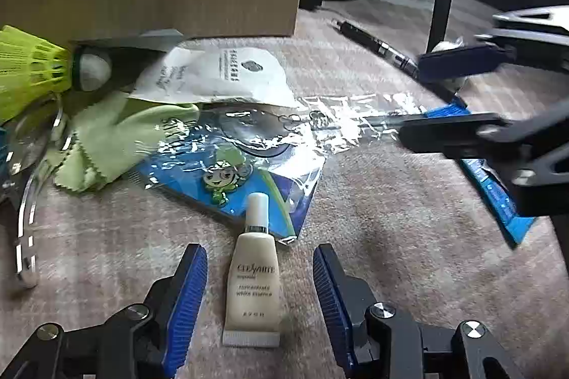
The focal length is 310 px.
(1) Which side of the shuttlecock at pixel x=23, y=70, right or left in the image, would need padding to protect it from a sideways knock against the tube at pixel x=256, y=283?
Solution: right
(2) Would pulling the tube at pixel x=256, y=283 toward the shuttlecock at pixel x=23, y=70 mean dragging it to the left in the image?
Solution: yes
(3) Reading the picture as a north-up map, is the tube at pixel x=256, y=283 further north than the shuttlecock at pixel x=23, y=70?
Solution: no
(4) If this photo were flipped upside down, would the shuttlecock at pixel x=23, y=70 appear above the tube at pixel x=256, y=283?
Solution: no
